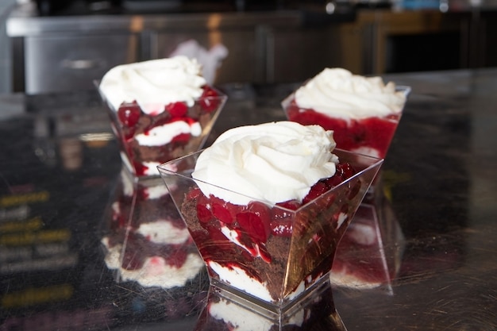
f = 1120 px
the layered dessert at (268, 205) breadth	3.4 inches
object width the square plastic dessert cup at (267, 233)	2.9 inches
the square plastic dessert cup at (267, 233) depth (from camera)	20.1 inches
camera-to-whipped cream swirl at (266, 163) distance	20.8 inches
